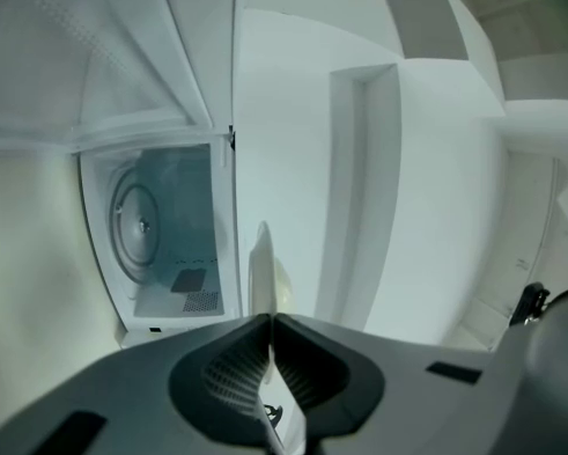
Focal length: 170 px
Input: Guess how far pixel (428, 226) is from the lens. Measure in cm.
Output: 54.1 cm
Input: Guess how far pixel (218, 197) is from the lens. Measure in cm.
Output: 21.7 cm
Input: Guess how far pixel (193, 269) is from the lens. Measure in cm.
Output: 39.9 cm
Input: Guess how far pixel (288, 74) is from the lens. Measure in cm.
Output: 43.1 cm
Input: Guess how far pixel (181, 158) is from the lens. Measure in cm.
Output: 37.5 cm
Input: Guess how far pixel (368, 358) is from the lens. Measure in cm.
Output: 5.2 cm
